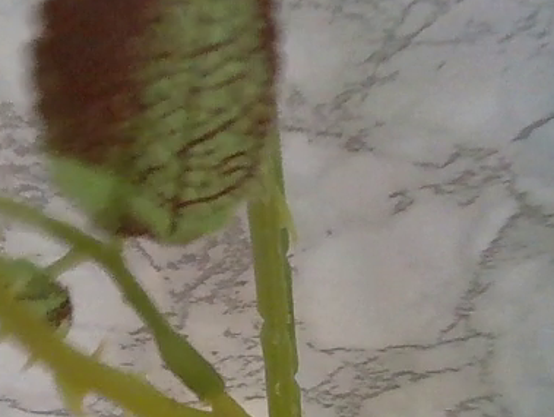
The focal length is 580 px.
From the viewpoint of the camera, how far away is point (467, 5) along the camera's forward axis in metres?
0.096

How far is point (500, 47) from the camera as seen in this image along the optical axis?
0.096 m

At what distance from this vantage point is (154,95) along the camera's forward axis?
0.302ft

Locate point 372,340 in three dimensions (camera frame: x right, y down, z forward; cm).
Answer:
(1.7, 2.3, 10.0)

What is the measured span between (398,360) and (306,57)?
55 millimetres

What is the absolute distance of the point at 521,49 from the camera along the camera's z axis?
97 millimetres

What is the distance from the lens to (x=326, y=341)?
0.329ft

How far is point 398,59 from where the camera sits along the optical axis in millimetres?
97

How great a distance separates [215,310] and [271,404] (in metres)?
0.020

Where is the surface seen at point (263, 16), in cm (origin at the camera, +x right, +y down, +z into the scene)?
(-0.2, -3.1, 9.5)

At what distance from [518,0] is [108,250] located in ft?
0.263

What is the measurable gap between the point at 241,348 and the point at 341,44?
0.054m

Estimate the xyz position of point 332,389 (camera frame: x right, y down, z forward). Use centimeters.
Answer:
(1.0, 3.3, 10.1)

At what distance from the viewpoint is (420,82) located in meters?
0.097

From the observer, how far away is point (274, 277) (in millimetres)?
99

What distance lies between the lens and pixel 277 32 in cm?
9.6

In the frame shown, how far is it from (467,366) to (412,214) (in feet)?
0.097
